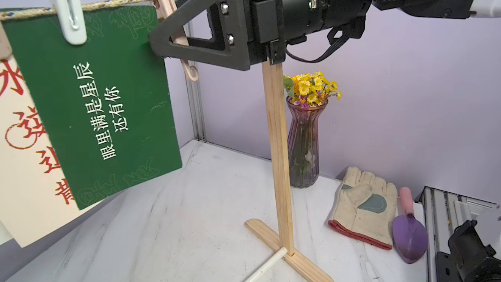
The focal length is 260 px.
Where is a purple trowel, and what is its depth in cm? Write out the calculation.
Position in the image: (409, 232)
Opposite edges: (392, 227), (421, 223)
Span in the image = √((421 - 392)² + (227 - 223)²) = 29 px
True span ≈ 6.1 cm
Distance from the camera = focal length · true span / span in the image = 260 · 6.1 / 29 = 54.7 cm
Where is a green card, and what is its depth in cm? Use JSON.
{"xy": [98, 85], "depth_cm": 19.4}
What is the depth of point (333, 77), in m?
0.649
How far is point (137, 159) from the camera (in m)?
0.233
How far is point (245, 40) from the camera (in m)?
0.204
